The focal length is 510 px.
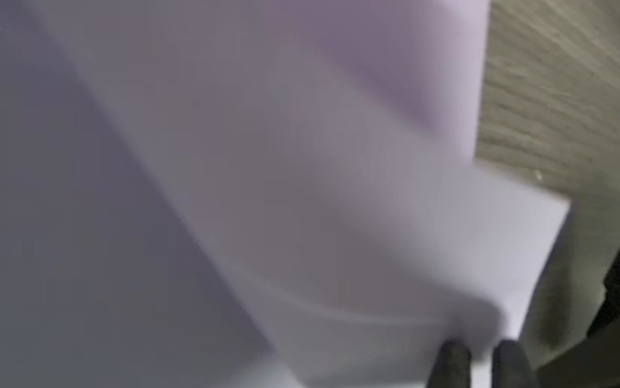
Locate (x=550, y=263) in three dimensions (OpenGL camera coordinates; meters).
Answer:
(0.075, -0.022, -0.153)

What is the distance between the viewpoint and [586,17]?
113mm

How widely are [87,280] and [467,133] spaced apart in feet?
0.204

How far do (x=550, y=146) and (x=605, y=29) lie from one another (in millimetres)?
34

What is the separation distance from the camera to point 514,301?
0.366 ft

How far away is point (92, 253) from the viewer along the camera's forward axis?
0.075 m

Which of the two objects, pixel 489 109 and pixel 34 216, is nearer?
pixel 34 216

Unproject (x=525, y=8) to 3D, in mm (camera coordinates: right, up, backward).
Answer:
(45, 36, -98)

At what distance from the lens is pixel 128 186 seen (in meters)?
0.073

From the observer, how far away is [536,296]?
0.157 m

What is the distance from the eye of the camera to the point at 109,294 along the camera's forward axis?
79 millimetres

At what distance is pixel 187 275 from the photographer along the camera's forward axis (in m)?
0.084

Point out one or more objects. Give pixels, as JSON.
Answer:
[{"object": "creased paper", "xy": [126, 42]}]

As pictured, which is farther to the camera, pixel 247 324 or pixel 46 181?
pixel 247 324

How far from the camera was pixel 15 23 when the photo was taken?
0.191ft
